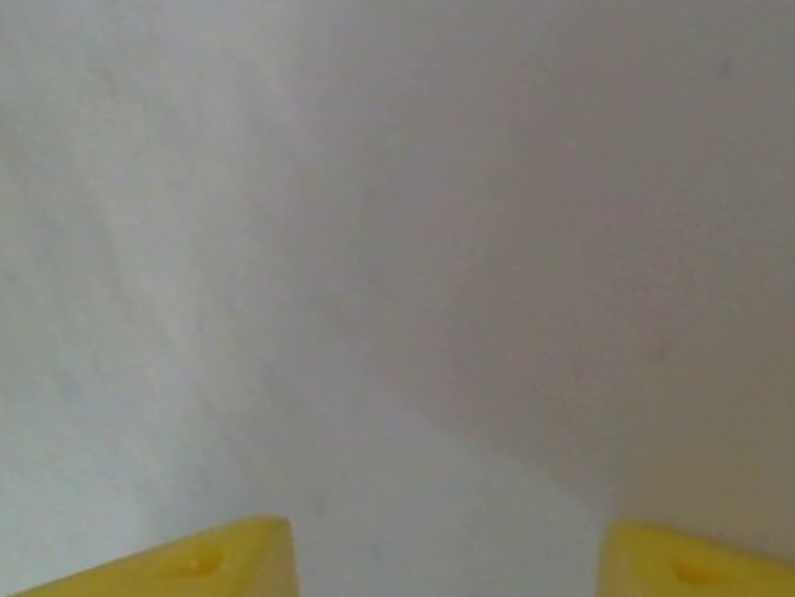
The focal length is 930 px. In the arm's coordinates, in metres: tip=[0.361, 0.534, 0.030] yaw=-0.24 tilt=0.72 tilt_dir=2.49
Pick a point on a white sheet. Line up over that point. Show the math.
White sheet: at (397, 60)
Spot straight below the gripper: (512, 524)
Offset right in the picture ≈ -0.014 m
Offset up in the picture ≈ 0.050 m
Picture right, in the arm's axes = (cos(yaw), sin(yaw)) = (cos(-0.24), sin(-0.24)) = (0.971, -0.238)
Picture up, in the arm's axes = (-sin(yaw), cos(yaw)) = (0.238, 0.971)
Move = offset right × picture right + offset up × picture up = -0.014 × (0.971, -0.238) + 0.050 × (0.238, 0.971) = (-0.002, 0.052) m
Goal = tip + move = (0.361, 0.534) + (-0.002, 0.052) = (0.359, 0.586) m
Length of the move = √((-0.002)² + 0.052²) = 0.052 m
Lined up before moving (within 0.02 m)? 0.052 ≥ 0.02, so no
